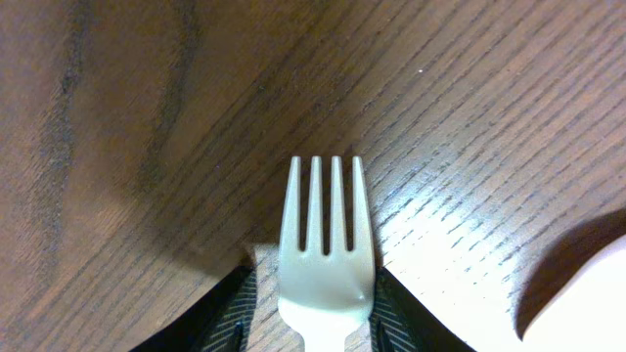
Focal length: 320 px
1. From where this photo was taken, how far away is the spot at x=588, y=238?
Somewhere near 8.9cm.
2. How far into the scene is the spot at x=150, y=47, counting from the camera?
Around 7.3cm.
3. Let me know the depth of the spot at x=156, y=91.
Around 7.7cm.
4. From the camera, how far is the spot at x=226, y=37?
Approximately 7.2cm.
